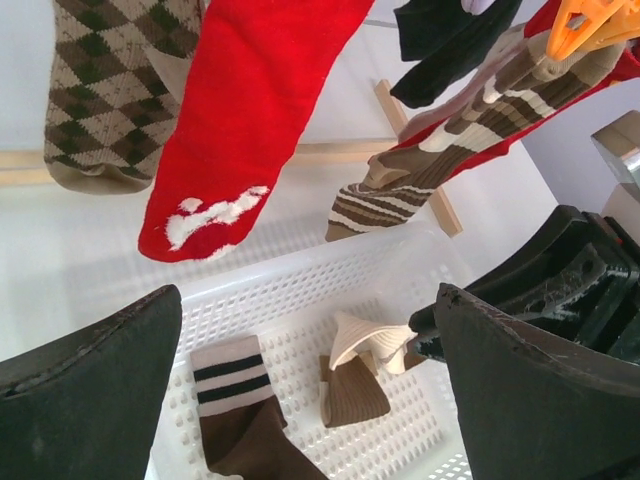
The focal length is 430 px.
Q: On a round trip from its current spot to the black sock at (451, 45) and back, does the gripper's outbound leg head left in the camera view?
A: No.
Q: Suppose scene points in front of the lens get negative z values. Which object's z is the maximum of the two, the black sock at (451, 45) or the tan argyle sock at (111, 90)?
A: The tan argyle sock.
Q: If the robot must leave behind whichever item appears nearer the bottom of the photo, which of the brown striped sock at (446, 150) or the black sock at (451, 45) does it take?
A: The black sock.
